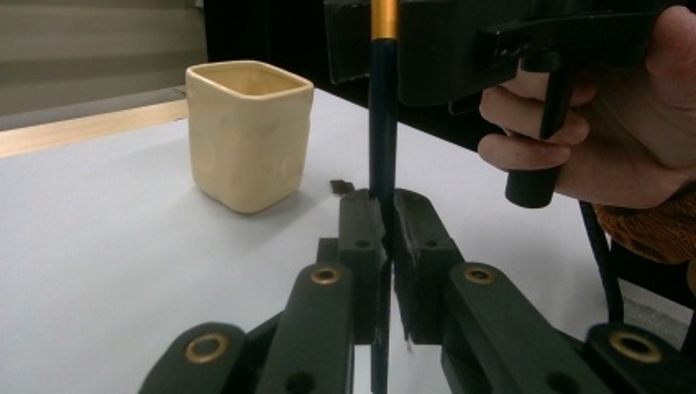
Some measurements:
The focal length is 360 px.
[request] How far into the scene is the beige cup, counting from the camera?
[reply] 25.4 centimeters.
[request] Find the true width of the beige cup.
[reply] 9.8 centimeters.
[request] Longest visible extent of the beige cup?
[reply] 13.9 centimeters.
